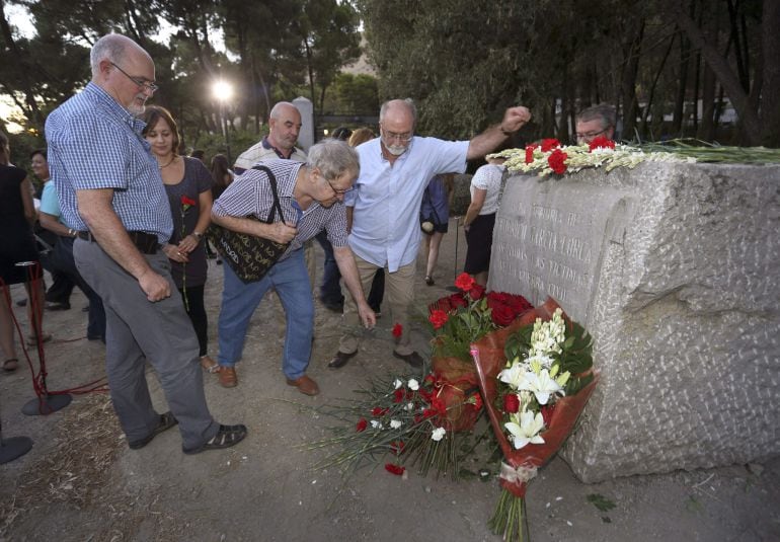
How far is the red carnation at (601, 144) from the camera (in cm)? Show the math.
Edge pixels: (588, 144), (615, 142)
Actual size ≈ 13.7 cm
Size in the image = √((615 - 588)² + (144 - 142)²) = 27 px
Focal length ≈ 460 px
Distance = focal length · actual size / size in the image = 460 · 13.7 / 27 = 233.4 cm
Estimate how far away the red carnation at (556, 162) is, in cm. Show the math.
Edge pixels: (557, 148), (557, 175)
Actual size ≈ 13.9 cm
Size in the image = 175 - 148 = 27 px
Distance = focal length · actual size / size in the image = 460 · 13.9 / 27 = 236.8 cm
